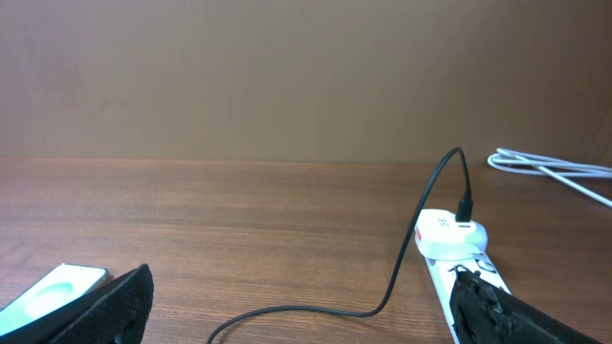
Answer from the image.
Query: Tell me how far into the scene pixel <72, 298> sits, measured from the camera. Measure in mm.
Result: around 320 mm
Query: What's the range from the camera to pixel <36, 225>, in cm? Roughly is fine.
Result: around 45 cm
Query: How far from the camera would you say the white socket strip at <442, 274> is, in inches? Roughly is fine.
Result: around 13 in
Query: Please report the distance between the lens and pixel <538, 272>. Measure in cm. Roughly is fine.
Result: around 35 cm
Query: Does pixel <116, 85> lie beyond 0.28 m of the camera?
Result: yes
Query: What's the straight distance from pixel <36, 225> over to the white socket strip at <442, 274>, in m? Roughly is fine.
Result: around 0.55 m
